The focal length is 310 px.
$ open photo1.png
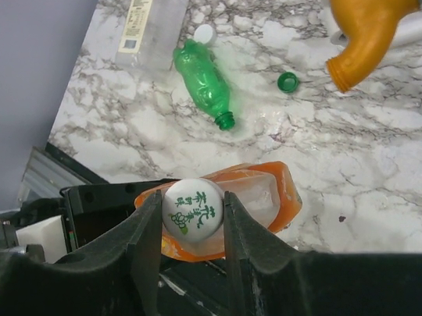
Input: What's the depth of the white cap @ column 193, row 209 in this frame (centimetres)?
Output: 13.8 centimetres
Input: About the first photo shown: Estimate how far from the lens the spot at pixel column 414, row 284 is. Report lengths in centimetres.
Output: 3.2 centimetres
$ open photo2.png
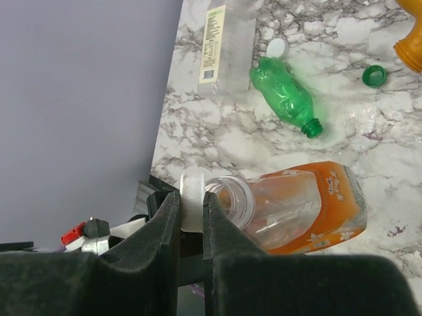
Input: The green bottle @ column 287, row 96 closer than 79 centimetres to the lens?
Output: yes
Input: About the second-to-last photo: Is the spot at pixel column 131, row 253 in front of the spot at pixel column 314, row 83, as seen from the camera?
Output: yes
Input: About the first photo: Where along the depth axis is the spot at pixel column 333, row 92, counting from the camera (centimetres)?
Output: 43.8 centimetres
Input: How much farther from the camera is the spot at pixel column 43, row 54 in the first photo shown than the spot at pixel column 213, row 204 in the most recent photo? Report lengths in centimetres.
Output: 56.1 centimetres
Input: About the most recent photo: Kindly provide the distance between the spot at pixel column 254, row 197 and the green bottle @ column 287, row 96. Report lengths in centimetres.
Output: 33.4 centimetres
